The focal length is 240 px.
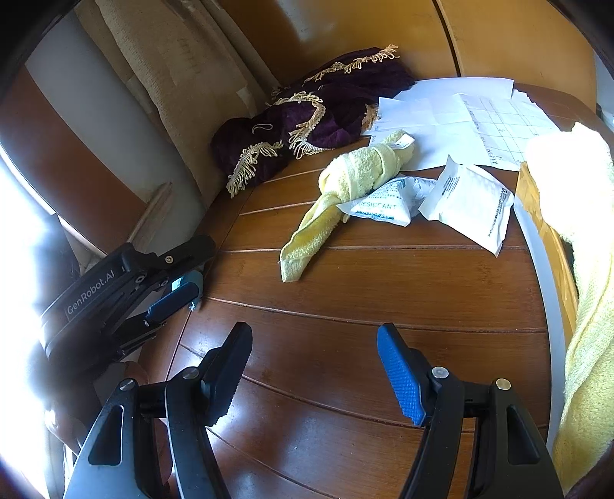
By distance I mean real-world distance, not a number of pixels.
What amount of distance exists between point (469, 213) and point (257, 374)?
0.203 metres

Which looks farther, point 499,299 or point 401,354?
point 499,299

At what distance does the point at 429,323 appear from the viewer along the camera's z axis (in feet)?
0.445

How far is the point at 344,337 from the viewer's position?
0.517ft

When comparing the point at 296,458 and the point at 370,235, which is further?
the point at 370,235

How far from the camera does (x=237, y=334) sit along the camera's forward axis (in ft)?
0.332

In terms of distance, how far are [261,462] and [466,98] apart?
0.499m

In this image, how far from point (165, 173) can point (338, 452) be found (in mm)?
439

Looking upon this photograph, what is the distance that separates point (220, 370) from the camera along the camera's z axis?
0.251ft

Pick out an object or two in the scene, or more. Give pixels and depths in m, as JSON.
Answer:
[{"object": "knotted yellow towel", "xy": [345, 184], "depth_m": 0.196}]

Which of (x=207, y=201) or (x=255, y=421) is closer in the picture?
(x=255, y=421)

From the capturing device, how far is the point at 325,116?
0.941 feet

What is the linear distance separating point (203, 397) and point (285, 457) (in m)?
0.109

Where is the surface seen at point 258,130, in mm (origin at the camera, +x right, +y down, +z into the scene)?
(-86, -211, 325)

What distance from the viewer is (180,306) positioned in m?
0.188

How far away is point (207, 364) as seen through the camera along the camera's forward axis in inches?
3.11

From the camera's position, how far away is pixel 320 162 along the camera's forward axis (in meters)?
0.296

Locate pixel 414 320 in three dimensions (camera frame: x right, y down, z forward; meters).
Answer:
(0.066, 0.037, 0.141)
